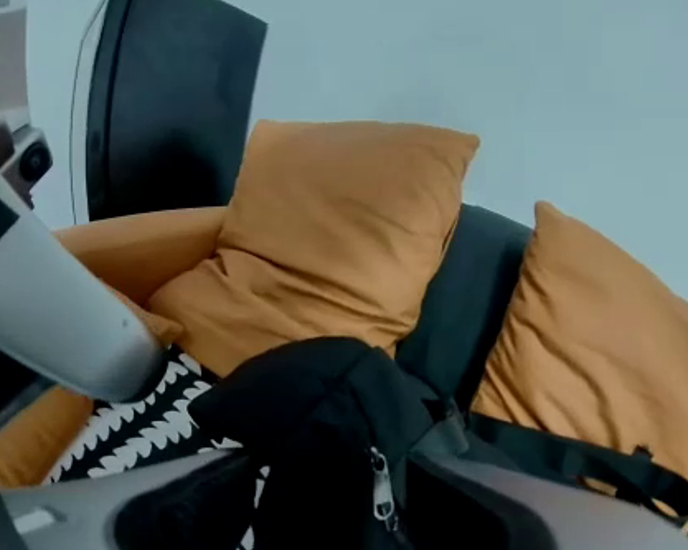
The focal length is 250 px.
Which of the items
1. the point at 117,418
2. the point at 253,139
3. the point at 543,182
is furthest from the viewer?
the point at 253,139

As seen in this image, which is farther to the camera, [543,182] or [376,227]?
[543,182]

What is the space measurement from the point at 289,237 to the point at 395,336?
0.194 m

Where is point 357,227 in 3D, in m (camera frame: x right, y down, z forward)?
(0.017, -0.060, 0.317)

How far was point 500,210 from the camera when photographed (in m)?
0.392

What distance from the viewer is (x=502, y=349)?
0.858 feet

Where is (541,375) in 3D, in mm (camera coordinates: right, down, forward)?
(211, 95, 211)

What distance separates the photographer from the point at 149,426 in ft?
0.641

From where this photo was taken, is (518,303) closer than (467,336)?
Yes

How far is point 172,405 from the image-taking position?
0.226m

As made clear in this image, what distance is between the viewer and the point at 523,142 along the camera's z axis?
1.156 ft

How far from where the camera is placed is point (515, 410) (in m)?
0.221

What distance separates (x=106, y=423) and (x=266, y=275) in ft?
0.897

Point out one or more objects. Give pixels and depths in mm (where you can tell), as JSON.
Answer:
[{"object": "cushions", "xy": [344, 222], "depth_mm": 322}, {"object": "backpack", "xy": [325, 418]}]

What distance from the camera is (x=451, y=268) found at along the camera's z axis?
1.203 feet

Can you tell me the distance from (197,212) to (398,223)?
0.369 meters

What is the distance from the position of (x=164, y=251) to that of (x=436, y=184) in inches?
16.74

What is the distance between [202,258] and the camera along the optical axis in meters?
0.433
